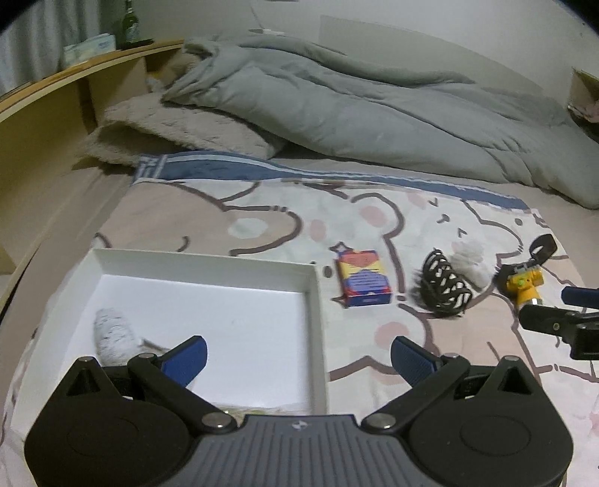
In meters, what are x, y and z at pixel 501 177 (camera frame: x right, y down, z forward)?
(0.620, -0.294, 0.652)

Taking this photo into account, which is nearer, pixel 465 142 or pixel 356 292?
pixel 356 292

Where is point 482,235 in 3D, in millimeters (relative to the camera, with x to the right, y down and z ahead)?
(361, -74, 463)

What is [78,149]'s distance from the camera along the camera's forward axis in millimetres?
496

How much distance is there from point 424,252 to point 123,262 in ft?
1.494

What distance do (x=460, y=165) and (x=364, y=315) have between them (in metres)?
0.569

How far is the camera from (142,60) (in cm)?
58.8

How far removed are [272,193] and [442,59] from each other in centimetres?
101.2

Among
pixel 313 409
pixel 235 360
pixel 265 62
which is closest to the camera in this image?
pixel 313 409

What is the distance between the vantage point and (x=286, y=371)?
0.952 ft

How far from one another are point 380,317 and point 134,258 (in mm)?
333

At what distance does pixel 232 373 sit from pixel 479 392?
25.8 centimetres

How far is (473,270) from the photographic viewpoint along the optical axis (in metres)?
0.380

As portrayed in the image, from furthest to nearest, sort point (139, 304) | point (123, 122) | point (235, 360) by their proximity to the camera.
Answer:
1. point (123, 122)
2. point (139, 304)
3. point (235, 360)

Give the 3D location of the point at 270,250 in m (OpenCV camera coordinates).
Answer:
(-0.043, -0.034, 0.420)

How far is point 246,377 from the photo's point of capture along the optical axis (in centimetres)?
27.9

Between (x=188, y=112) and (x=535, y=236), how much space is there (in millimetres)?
836

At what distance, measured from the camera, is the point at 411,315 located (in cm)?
34.5

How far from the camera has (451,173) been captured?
644 millimetres

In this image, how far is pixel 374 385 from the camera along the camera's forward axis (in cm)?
27.9

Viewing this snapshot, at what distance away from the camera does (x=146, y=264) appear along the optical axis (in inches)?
13.14

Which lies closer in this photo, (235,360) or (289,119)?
(235,360)

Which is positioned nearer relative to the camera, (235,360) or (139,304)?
(235,360)
